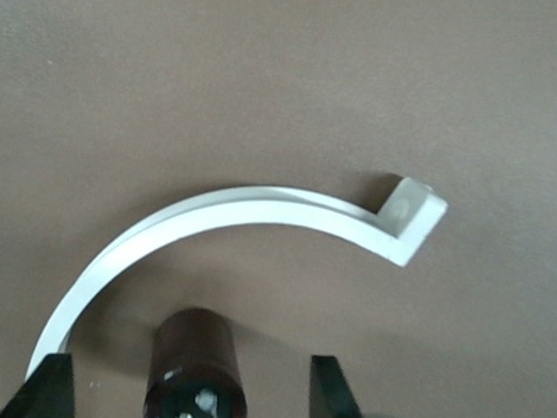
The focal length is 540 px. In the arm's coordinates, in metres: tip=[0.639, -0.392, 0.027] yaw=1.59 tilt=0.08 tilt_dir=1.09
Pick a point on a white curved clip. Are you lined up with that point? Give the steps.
White curved clip: pixel (234, 208)
Where the gripper would land: (190, 396)
Offset right in the picture ≈ 0.015 m
Offset up in the picture ≈ 0.056 m
Picture right, in the arm's axes = (cos(yaw), sin(yaw)) = (cos(1.59), sin(1.59)) = (-0.019, 1.000)
Picture up, in the arm's axes = (-sin(yaw), cos(yaw)) = (-1.000, -0.019)
Move = offset right * picture right + offset up * picture up = 0.015 * (-0.019, 1.000) + 0.056 * (-1.000, -0.019) = (-0.056, 0.014) m
Goal = tip + move = (0.639, -0.392) + (-0.056, 0.014) = (0.583, -0.378) m
Distance to move = sqrt((-0.056)^2 + 0.014^2) = 0.058 m
Lined up (within 0.02 m)? 0.058 >= 0.02, so no
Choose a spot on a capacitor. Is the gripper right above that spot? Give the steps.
Capacitor: pixel (195, 388)
Where the gripper would land: (190, 396)
Offset right in the picture ≈ 0.001 m
Offset up in the picture ≈ 0.011 m
Picture right, in the arm's axes = (cos(yaw), sin(yaw)) = (cos(1.59), sin(1.59)) = (-0.019, 1.000)
Picture up, in the arm's axes = (-sin(yaw), cos(yaw)) = (-1.000, -0.019)
Move = offset right * picture right + offset up * picture up = 0.001 * (-0.019, 1.000) + 0.011 * (-1.000, -0.019) = (-0.011, 0.001) m
Goal = tip + move = (0.639, -0.392) + (-0.011, 0.001) = (0.628, -0.391) m
Distance to move = sqrt((-0.011)^2 + 0.001^2) = 0.011 m
Lined up (within 0.02 m)? 0.011 < 0.02, so yes
